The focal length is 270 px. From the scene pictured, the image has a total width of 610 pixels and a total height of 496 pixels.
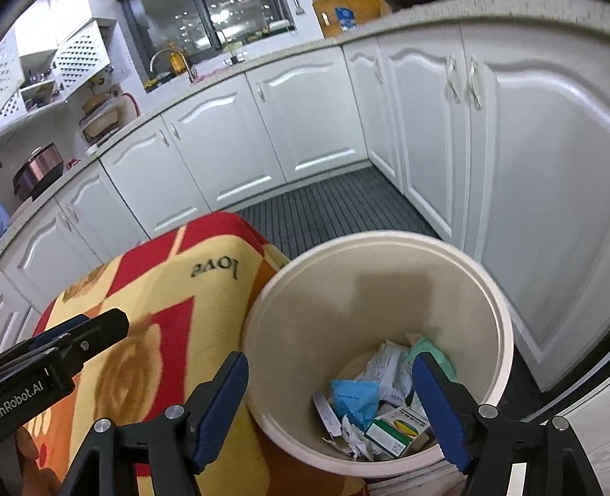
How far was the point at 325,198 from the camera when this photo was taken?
1.330 metres

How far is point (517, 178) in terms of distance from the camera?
1.220 ft

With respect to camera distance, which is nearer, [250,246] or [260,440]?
[260,440]

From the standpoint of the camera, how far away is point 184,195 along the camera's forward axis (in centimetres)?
141.4

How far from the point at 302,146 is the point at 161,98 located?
1.115 m

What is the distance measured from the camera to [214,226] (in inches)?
12.91

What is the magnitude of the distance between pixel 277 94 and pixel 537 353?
1.384m

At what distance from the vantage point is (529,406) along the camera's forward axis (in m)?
0.370

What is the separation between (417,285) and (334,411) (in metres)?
0.208

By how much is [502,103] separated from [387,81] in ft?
1.783

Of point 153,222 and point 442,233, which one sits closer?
point 442,233

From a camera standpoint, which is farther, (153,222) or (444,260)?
(153,222)

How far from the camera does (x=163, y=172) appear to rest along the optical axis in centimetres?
130.3

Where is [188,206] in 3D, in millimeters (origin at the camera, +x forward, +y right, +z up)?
(1459, -668, 252)

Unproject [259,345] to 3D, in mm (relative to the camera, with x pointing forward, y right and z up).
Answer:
(261, -47, -98)

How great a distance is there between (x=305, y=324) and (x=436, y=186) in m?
0.638

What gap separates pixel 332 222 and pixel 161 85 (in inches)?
60.34

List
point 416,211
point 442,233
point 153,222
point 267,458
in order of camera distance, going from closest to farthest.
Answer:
point 267,458 → point 442,233 → point 416,211 → point 153,222

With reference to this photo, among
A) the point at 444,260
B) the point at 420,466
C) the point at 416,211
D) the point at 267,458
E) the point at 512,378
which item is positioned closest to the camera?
the point at 420,466

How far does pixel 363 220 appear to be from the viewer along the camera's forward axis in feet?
3.625

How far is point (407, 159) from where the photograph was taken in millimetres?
901

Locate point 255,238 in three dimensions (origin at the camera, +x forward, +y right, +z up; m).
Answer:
(0.365, -0.067, 0.014)

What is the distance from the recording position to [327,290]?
35.2 centimetres
